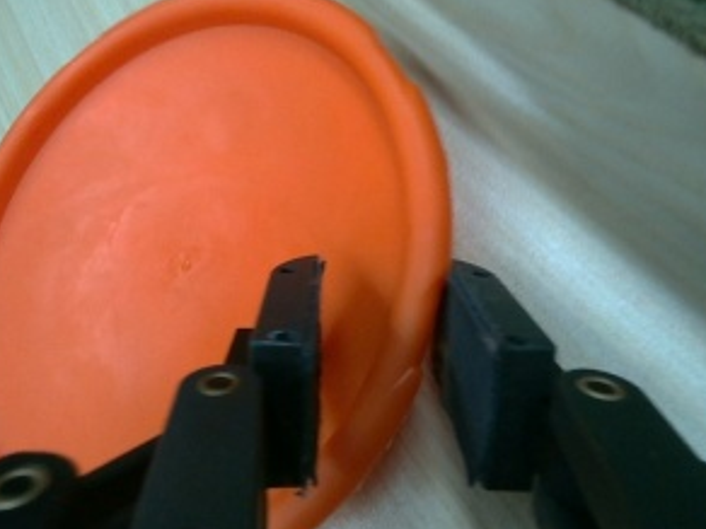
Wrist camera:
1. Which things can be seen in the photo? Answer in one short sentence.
A round orange disc with a raised rim and a black two-jawed gripper are in view on a pale surface.
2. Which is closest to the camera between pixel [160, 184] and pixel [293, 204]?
Pixel [293, 204].
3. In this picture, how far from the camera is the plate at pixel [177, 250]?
0.133 m.
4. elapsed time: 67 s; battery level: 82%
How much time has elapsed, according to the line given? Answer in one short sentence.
The elapsed time is 67 s.
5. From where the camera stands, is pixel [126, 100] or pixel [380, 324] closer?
Pixel [380, 324].
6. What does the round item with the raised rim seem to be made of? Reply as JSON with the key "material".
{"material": "plastic"}
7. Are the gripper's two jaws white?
No, they're black.
